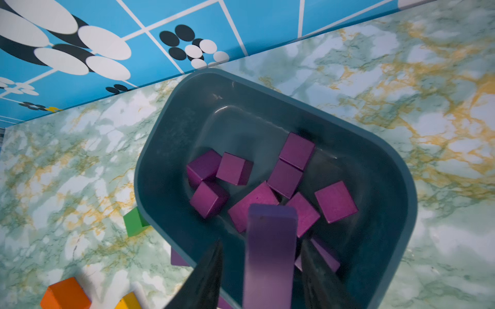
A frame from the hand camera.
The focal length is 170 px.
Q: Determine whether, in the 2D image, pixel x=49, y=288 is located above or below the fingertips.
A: below
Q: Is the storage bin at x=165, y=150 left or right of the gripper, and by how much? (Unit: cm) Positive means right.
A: -11.6
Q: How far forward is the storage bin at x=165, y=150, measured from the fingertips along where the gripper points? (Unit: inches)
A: 5.1
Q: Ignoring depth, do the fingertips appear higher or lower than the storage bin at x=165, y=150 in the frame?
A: lower
